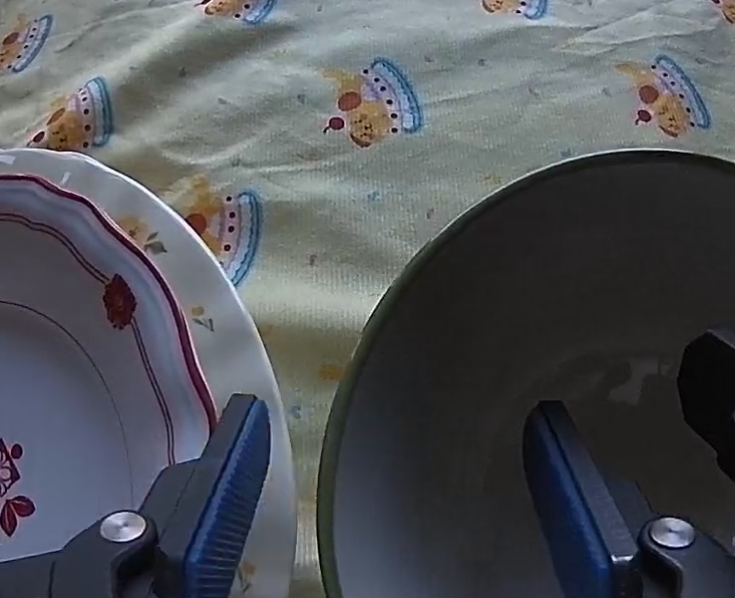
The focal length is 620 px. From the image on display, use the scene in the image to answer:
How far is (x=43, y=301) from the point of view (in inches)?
6.44

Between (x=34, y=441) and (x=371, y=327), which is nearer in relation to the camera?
(x=371, y=327)

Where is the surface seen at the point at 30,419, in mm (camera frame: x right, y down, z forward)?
(-99, 37, 161)

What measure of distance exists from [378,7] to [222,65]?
0.07 meters

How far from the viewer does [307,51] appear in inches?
9.09

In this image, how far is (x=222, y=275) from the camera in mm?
156

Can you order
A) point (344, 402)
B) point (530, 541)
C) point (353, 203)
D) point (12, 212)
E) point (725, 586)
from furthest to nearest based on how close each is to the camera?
point (353, 203), point (12, 212), point (530, 541), point (344, 402), point (725, 586)

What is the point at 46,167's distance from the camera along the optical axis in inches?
6.59

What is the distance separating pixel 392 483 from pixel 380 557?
13 mm

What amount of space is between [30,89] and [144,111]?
0.07 meters

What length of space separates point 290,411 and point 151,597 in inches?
4.70

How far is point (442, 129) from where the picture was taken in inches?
8.50

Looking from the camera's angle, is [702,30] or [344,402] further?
[702,30]

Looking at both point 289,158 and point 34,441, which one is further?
point 289,158

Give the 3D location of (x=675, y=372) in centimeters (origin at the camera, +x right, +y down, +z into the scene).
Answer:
(6.8, 1.7, 12.5)

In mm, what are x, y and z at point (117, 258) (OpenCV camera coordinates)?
(-63, -9, 148)

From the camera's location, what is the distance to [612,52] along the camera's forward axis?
0.740 feet

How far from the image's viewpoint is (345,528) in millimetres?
94

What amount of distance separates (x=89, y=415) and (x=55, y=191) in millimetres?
63

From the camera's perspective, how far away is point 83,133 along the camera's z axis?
21.5cm

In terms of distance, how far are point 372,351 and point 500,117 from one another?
0.15 metres

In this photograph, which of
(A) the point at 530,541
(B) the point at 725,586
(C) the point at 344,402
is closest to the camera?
(B) the point at 725,586

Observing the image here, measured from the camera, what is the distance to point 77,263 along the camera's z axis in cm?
15.3
